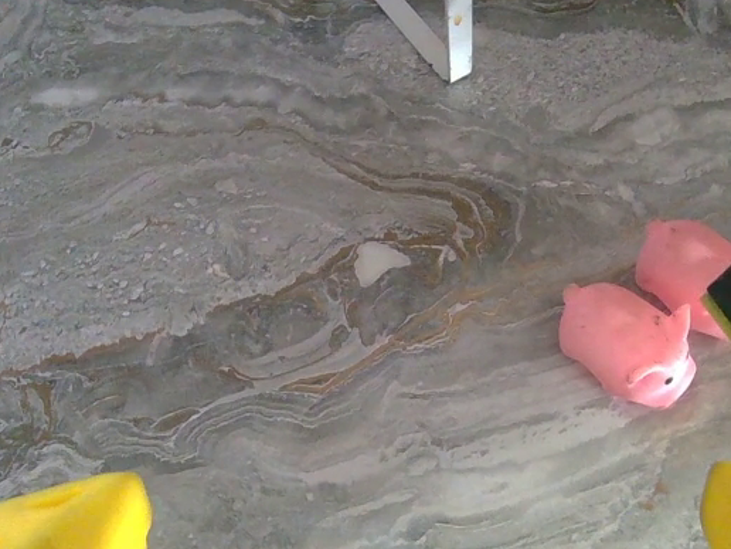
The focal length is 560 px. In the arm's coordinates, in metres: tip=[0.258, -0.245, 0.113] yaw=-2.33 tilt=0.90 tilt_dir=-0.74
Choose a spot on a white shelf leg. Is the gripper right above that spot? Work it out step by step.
White shelf leg: at (452, 12)
Spot straight below the gripper: (430, 529)
Gap right in the image ≈ 0.012 m
Gap up in the image ≈ 0.182 m
Image right, in the arm's axes = (cos(yaw), sin(yaw)) = (cos(-2.33), sin(-2.33)) = (-0.688, -0.725)
Image up, in the arm's axes = (-sin(yaw), cos(yaw)) = (0.725, -0.688)
Move = gap right × image right + gap up × image up = 0.012 × (-0.688, -0.725) + 0.182 × (0.725, -0.688) = (0.124, -0.134) m
New position = tip + move = (0.258, -0.245) + (0.124, -0.134) = (0.382, -0.379) m
Distance to move = √(0.124² + (-0.134)²) = 0.183 m
Lined up (within 0.02 m)? 0.183 ≥ 0.02, so no
